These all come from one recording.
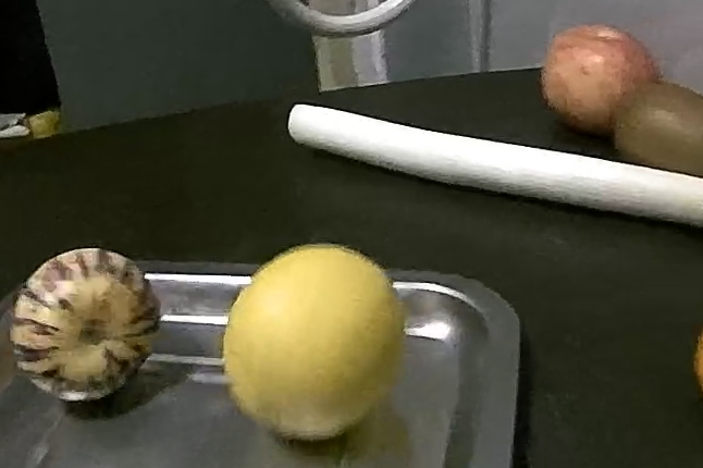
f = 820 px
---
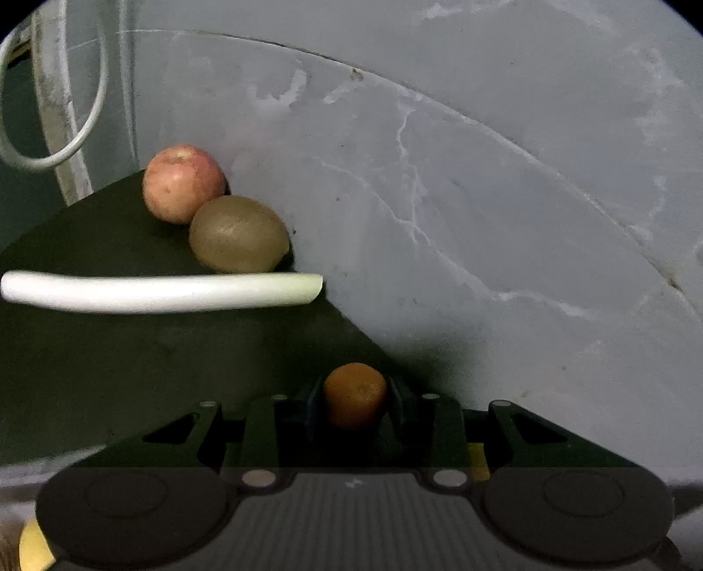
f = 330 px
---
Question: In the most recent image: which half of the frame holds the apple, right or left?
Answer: left

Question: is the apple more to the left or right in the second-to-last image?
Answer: right

